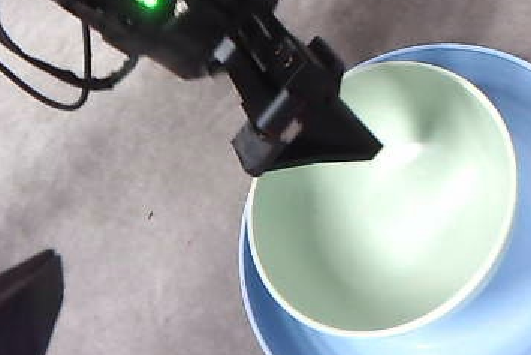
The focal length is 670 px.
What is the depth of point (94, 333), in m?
0.432
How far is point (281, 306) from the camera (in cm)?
32.4
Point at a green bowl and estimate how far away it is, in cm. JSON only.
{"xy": [373, 247], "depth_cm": 36.3}
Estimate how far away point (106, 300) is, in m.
0.438
